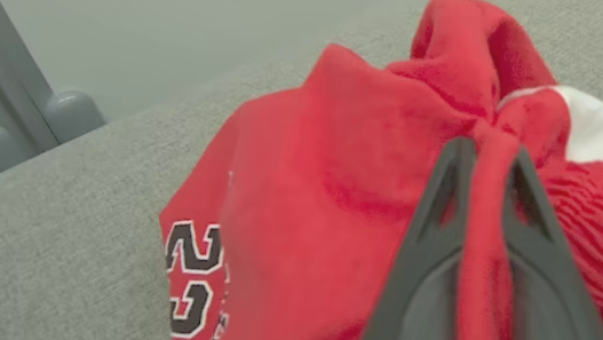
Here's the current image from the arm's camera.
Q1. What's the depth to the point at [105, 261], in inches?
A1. 9.7 inches

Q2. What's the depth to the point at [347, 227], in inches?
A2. 5.1 inches

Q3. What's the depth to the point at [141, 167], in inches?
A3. 11.3 inches

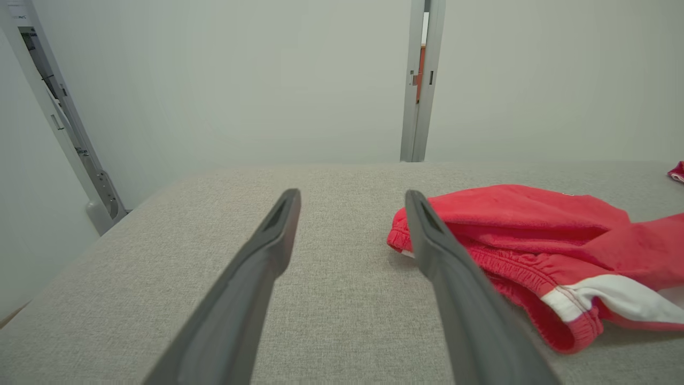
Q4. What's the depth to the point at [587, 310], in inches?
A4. 6.6 inches

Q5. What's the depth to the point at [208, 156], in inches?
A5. 32.2 inches

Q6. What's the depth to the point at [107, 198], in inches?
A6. 33.7 inches

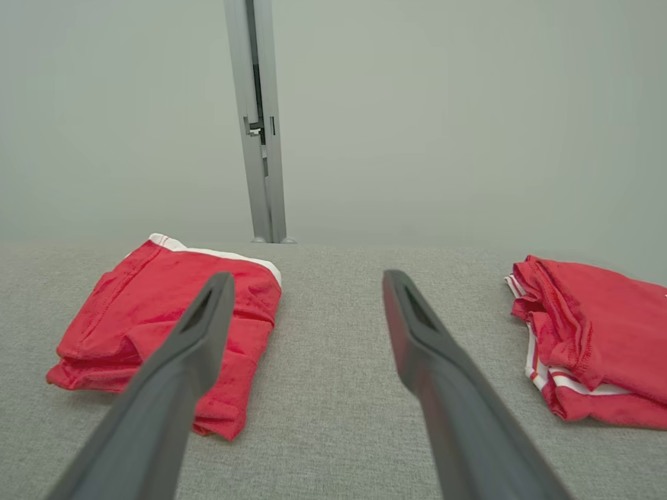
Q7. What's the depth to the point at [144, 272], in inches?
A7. 13.1 inches

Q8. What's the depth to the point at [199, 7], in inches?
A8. 25.6 inches

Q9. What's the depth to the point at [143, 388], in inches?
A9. 2.6 inches

